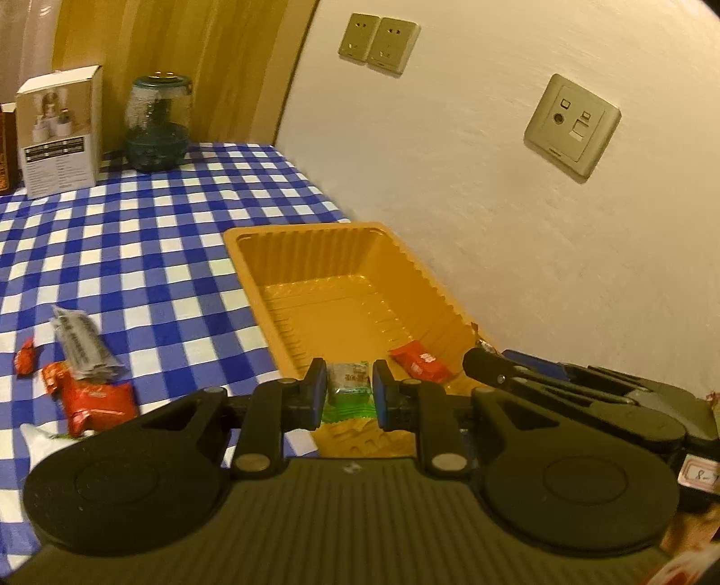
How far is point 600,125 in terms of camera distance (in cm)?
23.3

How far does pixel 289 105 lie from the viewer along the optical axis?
659mm

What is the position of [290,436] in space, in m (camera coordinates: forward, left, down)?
(0.255, 0.050, 0.127)

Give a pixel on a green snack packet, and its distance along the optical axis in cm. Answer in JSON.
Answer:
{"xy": [348, 388], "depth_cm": 13.3}

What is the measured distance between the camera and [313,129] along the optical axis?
0.605 metres

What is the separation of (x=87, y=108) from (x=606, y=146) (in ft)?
2.144

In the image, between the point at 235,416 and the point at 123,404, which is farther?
the point at 123,404

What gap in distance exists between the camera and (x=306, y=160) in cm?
64.1

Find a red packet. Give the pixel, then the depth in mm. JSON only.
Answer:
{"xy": [419, 362], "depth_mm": 328}

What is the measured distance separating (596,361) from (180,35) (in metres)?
0.799

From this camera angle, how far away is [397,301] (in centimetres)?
41.0

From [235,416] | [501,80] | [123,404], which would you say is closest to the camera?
[235,416]

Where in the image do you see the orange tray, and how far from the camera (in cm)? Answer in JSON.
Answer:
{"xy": [314, 251], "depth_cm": 39.6}

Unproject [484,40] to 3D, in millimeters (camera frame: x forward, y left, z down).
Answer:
(306, -164, -297)

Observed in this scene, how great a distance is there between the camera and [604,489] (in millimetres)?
40

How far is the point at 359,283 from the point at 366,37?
0.404 meters

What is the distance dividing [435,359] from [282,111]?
630 millimetres

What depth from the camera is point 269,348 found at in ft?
0.797

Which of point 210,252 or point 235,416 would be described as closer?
point 235,416

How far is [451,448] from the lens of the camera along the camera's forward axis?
0.064 meters
